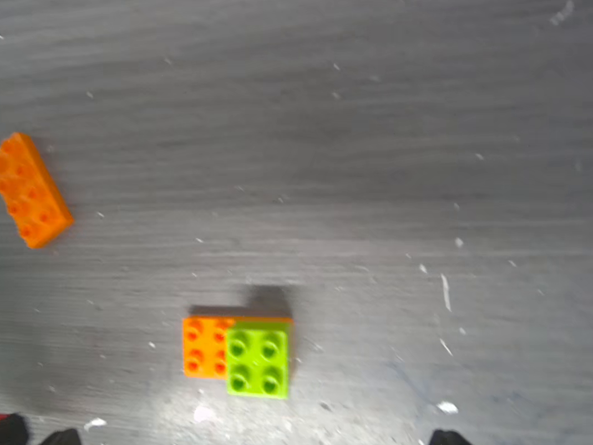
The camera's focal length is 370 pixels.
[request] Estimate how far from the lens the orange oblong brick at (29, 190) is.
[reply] approximately 22.0 cm
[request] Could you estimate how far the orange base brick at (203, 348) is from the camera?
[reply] approximately 20.7 cm
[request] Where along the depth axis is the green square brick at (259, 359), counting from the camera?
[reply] approximately 18.3 cm
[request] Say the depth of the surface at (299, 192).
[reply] approximately 20.9 cm
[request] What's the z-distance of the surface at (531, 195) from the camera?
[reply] approximately 19.2 cm
